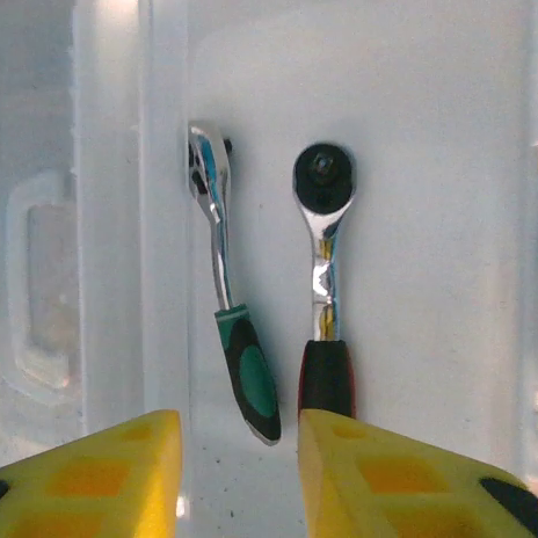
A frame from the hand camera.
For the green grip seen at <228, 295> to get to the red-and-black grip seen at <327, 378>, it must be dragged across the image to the right.
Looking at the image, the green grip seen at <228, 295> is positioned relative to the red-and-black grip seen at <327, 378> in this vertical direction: up.
